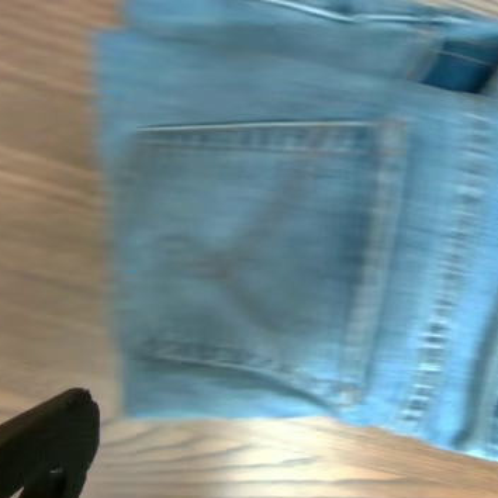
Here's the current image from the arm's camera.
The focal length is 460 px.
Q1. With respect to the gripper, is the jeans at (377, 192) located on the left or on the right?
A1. right

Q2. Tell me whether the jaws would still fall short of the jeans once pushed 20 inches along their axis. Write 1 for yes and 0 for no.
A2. 0

